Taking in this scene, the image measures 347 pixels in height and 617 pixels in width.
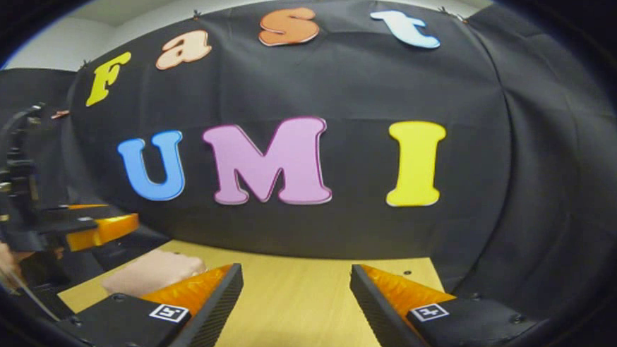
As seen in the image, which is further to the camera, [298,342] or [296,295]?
[296,295]

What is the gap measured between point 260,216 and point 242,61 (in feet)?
1.88

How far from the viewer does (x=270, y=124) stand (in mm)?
577

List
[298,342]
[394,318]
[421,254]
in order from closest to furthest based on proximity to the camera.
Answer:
1. [394,318]
2. [298,342]
3. [421,254]

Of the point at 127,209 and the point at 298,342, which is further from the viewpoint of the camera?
the point at 127,209

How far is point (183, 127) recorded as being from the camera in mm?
608

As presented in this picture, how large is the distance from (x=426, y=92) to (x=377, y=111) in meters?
0.18

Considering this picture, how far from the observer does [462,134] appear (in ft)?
1.62

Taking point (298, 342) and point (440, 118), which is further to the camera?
point (440, 118)

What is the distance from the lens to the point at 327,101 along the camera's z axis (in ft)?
1.78

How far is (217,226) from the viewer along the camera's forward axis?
0.70 metres

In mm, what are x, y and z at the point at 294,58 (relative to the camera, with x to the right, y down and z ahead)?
(-29, -382, 524)

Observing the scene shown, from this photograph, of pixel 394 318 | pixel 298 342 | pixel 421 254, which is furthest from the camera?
pixel 421 254

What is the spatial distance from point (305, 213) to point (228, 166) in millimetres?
287

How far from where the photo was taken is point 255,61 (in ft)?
1.76

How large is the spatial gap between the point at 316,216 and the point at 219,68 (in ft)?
2.04

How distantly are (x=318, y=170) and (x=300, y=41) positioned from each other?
0.45m

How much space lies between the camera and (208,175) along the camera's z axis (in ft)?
2.11

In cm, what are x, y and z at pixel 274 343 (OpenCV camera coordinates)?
(-6.5, 43.2, 32.1)

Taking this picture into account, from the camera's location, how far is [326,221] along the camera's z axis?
0.64m

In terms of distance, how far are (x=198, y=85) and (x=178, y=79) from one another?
11.0 centimetres

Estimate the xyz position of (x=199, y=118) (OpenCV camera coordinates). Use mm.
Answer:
(-339, -212, 594)

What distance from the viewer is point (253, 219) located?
67.0 cm
